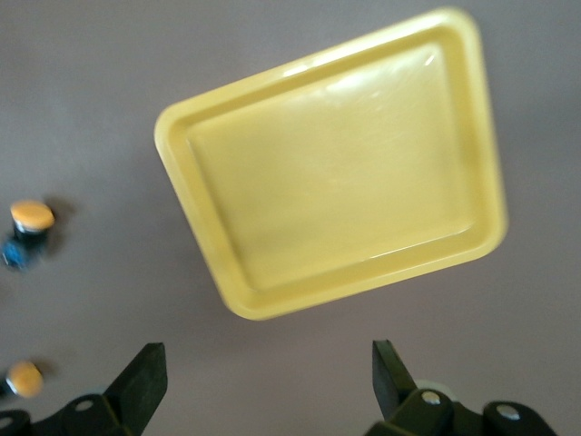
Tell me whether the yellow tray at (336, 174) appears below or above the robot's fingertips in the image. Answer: Above
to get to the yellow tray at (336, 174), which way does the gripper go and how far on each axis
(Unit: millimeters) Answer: Right by 63 millimetres, up by 82 millimetres and forward by 246 millimetres
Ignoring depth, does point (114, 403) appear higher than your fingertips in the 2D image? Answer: No
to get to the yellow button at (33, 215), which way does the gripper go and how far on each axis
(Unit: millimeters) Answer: Left by 278 millimetres, up by 37 millimetres and forward by 235 millimetres
